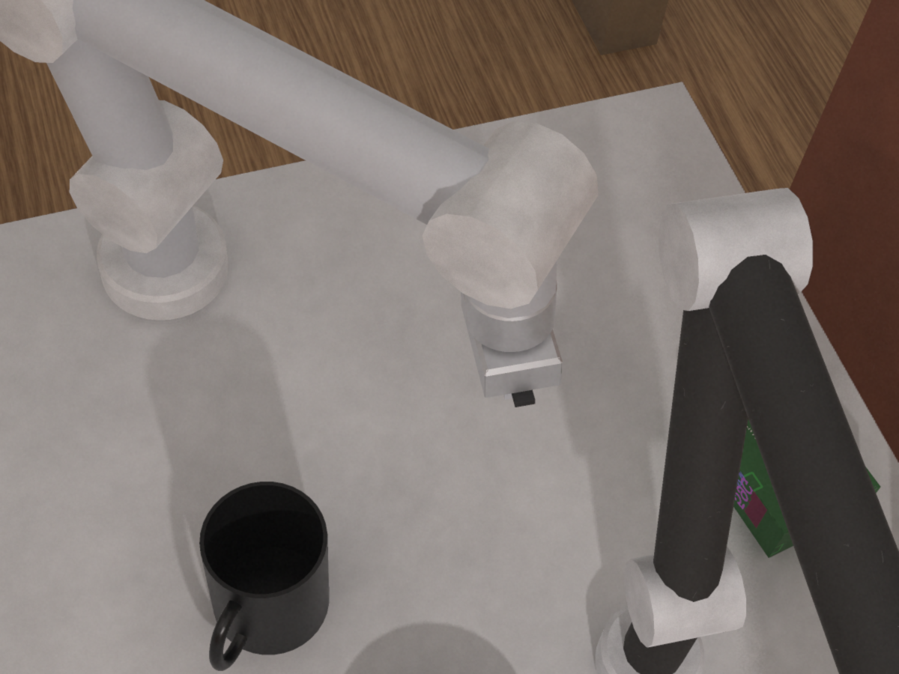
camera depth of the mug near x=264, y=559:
104.9 centimeters
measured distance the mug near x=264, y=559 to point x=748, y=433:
40.2 centimeters
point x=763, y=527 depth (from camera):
106.9 centimeters
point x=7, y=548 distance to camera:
104.4 centimeters
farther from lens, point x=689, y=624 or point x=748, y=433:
point x=748, y=433
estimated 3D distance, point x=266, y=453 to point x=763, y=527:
40.8 centimeters
